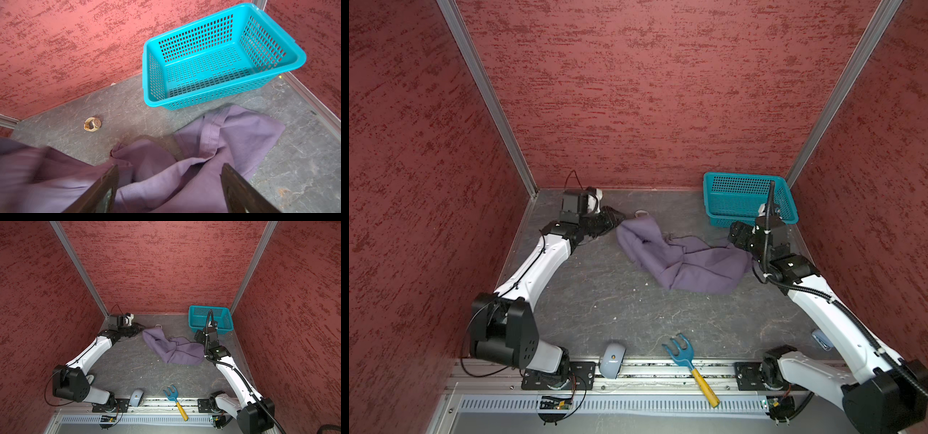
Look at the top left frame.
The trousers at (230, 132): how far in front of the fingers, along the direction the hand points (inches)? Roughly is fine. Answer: about 7 inches
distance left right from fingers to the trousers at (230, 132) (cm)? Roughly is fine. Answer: right by 16 centimeters
